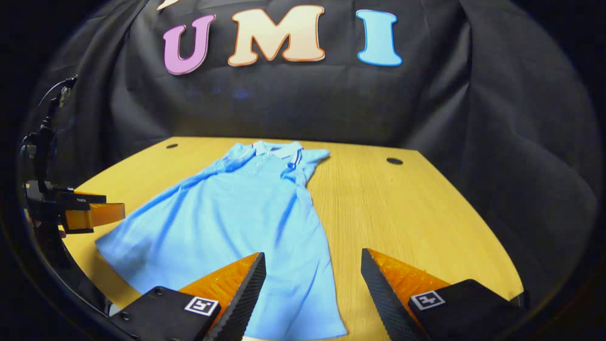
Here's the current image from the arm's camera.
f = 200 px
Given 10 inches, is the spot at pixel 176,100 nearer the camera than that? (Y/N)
N
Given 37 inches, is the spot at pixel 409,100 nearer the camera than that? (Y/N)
Y
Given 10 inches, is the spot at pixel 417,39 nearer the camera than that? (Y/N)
N
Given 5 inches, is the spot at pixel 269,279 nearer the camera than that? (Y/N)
N
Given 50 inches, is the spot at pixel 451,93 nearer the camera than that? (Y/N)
Y
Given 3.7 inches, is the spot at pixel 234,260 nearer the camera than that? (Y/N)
N
